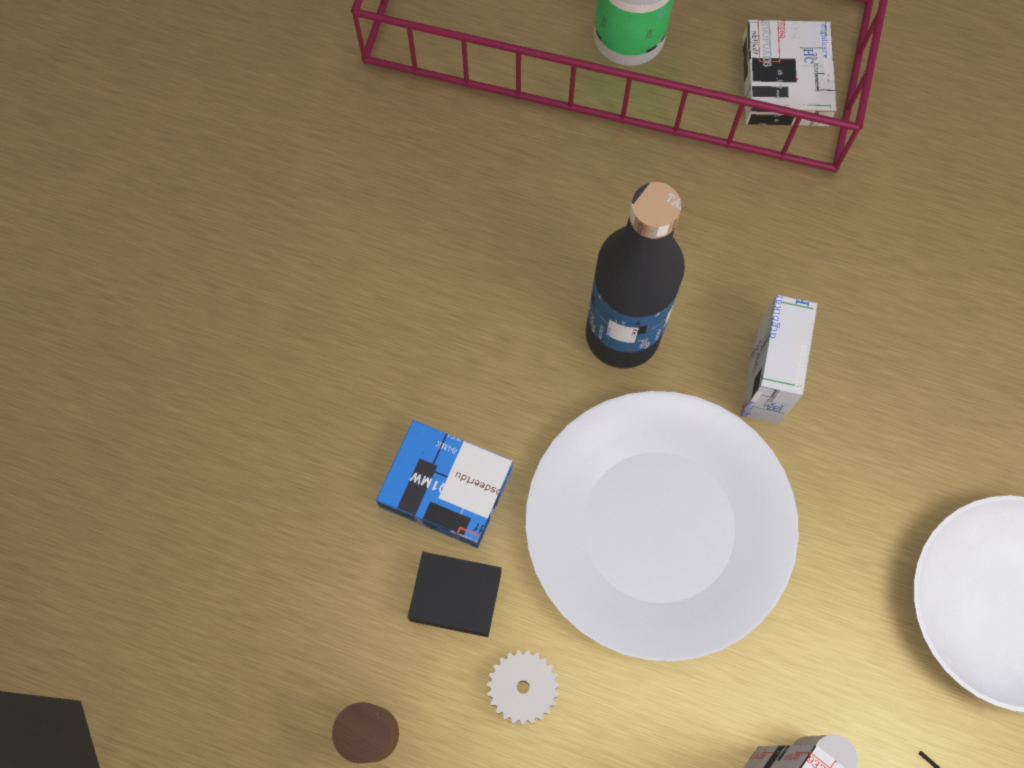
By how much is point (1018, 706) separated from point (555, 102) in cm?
58.4

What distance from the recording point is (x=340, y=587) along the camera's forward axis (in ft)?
2.891

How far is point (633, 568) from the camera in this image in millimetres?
881

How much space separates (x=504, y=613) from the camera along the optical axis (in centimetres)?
87.5

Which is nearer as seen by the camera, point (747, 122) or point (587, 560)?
point (587, 560)

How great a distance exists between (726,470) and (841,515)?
9.3 centimetres

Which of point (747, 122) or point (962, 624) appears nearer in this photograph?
point (962, 624)

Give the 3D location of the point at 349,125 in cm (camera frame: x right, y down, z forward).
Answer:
(-13.7, -21.8, 99.6)

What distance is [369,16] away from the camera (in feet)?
3.091

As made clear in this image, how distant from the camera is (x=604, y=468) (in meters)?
0.903

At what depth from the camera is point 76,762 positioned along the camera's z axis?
26.69 inches

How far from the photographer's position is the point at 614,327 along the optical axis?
2.795ft

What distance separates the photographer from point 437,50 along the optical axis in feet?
3.338

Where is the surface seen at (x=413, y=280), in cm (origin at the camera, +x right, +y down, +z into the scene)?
(-7.9, -8.3, 95.4)

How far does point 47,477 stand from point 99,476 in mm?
40

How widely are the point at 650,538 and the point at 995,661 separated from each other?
26.4 cm

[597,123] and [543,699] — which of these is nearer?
[543,699]
